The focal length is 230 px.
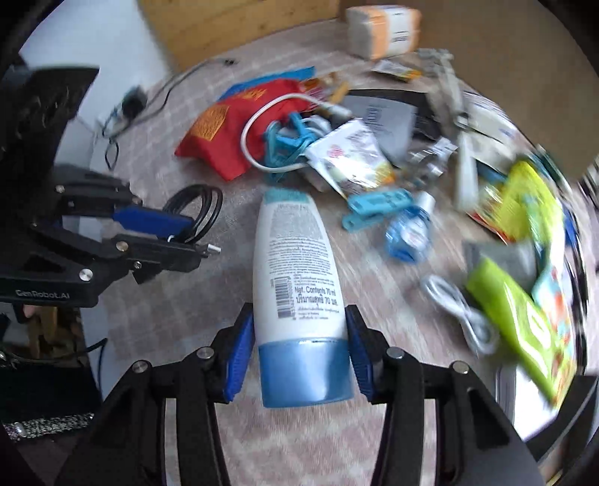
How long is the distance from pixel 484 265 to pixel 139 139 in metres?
0.485

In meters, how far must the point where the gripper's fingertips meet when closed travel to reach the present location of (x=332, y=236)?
0.076

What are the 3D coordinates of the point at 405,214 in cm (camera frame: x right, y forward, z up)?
(8.2, 16.6, 2.8)

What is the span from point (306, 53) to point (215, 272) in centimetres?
37.9

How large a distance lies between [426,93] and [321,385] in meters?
0.335

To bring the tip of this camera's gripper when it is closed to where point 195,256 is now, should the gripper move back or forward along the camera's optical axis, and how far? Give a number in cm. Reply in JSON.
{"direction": "forward", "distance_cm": 2.3}

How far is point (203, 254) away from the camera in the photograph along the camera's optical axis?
0.163 m

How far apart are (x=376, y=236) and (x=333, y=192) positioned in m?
0.054

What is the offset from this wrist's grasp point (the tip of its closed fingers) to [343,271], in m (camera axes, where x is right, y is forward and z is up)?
(0.032, 0.044, 0.020)

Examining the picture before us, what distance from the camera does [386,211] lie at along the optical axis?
0.544 ft

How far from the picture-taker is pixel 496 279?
0.376ft

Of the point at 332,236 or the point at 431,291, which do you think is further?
the point at 332,236

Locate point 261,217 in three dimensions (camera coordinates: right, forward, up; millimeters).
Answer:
(-26, 151, 22)

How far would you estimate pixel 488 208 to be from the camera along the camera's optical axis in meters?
0.149

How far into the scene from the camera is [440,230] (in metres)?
0.168

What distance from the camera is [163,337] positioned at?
0.594ft

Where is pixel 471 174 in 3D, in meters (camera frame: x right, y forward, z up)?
(0.153, 0.156, 0.067)

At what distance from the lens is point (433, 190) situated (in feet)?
0.588

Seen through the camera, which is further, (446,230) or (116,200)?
(446,230)

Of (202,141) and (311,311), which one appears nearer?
(311,311)

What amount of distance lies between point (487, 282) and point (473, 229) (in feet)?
0.209

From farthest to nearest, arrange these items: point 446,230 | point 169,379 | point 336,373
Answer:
point 446,230, point 336,373, point 169,379

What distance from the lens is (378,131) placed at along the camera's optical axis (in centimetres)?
18.6

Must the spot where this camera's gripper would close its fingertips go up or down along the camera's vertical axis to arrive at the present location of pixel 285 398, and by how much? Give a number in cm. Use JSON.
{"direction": "down", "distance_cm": 2.6}

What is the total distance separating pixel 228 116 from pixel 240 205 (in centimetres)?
8.6

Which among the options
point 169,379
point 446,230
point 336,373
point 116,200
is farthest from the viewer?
point 446,230

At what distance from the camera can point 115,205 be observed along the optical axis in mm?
128
